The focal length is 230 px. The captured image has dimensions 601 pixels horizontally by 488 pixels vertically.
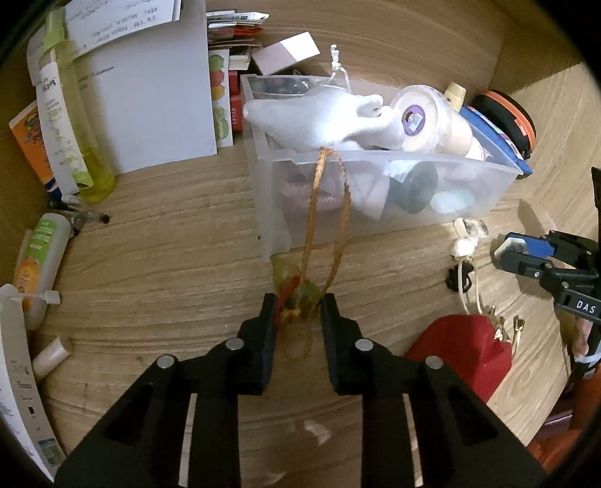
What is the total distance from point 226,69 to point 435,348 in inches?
10.71

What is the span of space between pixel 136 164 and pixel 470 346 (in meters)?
0.32

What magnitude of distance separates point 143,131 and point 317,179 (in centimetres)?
19.5

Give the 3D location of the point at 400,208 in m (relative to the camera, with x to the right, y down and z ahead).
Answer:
(0.069, -0.024, 0.147)

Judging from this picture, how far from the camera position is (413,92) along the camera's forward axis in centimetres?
14.3

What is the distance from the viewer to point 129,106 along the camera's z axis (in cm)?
14.3

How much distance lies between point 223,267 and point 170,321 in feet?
0.16

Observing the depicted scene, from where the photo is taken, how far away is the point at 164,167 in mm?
200

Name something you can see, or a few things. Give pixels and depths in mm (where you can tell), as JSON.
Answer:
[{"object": "white cloth pouch", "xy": [323, 120], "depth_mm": 90}, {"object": "orange-gold braided cord", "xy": [312, 210]}]

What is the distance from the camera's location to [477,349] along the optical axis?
8.6 centimetres

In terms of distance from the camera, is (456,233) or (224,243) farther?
(456,233)

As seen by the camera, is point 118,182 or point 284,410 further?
point 118,182

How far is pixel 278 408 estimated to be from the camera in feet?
0.31

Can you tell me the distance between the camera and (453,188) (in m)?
0.14

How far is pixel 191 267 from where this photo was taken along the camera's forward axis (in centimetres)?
13.8

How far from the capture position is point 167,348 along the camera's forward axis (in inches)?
4.14

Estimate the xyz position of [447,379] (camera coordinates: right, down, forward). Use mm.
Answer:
(49, 45, 56)

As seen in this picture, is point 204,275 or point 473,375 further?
point 204,275
